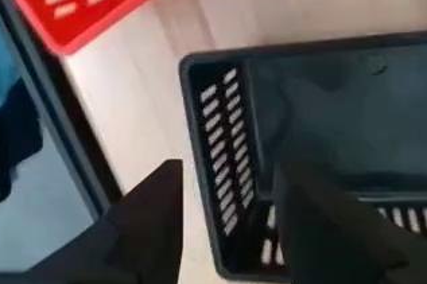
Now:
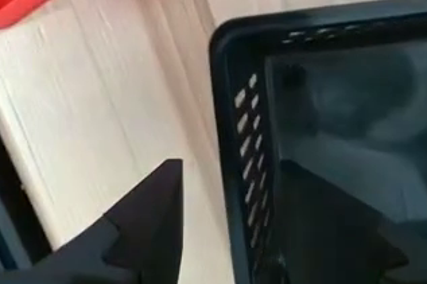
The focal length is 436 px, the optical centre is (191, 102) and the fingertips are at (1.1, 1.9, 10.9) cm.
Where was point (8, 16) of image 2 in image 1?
[74, 47]
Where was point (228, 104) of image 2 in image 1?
[193, 107]
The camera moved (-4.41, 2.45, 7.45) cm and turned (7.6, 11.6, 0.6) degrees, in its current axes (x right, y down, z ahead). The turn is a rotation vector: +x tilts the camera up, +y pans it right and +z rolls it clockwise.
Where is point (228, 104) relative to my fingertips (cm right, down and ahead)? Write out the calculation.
In image 1: (193, 107)
Lens distortion: small
Corrected for the turn = (193, 107) rotated by (-7.6, -11.6, -0.6) degrees = (103, 167)
Shift in x = 103 − 228 = -125 px
Pixels from centre = 103 − 191 = -88 px
Depth = (focal length × move right − pixels from centre × move ahead) / shift = (436 × (-4.41) − (-88) × 7.45) / (-125) = (-1922.76 − (-655.6)) / (-125) = -1267.16 / (-125) = 10.1 cm
Right of the camera = (x − centre x) × depth / focal length = (228 − 191) × 10.1 / 436 = 0.9 cm
Down from the camera = (y − centre y) × depth / focal length = (104 − 102) × 10.1 / 436 = 0.0 cm
Offset = (right, down, depth) − fingertips = (0.9, 0.0, 10.1) − (1.1, 1.9, 10.9) = (-0.2, -1.9, -0.8) cm
If I closed now, would that point be between the fingertips? no
